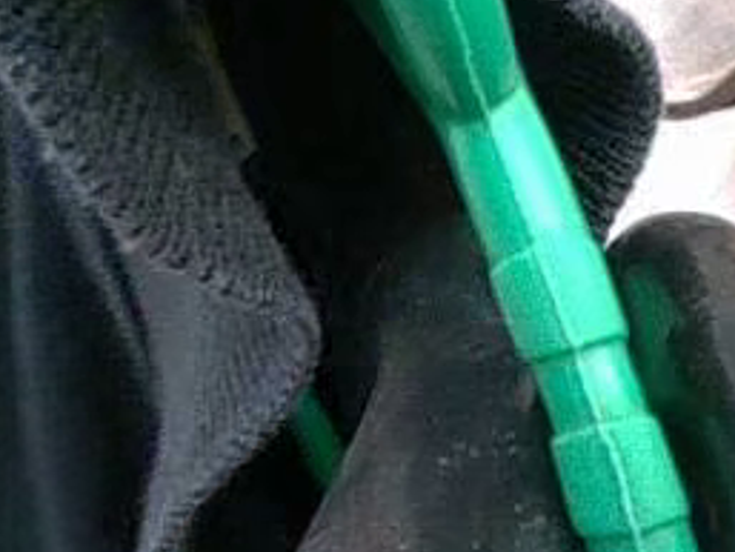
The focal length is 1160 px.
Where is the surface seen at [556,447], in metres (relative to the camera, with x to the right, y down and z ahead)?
(0.011, 0.010, 0.063)

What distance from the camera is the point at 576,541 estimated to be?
0.198 feet

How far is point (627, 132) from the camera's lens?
96 mm

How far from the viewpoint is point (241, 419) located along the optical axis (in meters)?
0.084

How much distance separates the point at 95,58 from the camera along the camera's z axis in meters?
0.078

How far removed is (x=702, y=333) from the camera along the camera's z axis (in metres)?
0.069

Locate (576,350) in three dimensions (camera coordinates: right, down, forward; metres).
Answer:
(0.012, 0.004, 0.064)

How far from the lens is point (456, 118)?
0.217ft

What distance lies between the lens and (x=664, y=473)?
2.41 inches

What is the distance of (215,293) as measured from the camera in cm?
8.3

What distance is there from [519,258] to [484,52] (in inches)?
0.46

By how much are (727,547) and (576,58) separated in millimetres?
46
